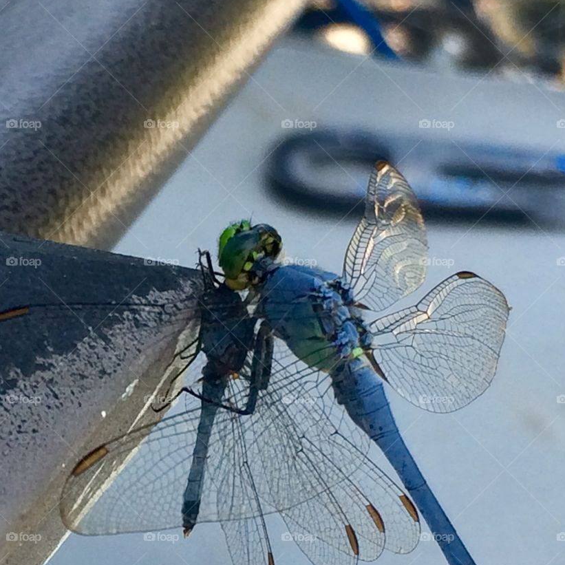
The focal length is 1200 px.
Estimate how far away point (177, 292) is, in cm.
7.1
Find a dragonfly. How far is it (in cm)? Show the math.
Pixel: (307, 409)
Endpoints: (78, 532), (474, 276)
Apparent span = sqrt((474 - 78)^2 + (532 - 276)^2) = 472 px
Actual span ≈ 3.8 cm
Distance = focal length * actual span / apparent span = 1200 * 3.8 / 472 = 9.7 cm
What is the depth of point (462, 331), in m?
0.10
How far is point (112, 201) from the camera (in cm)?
8.2
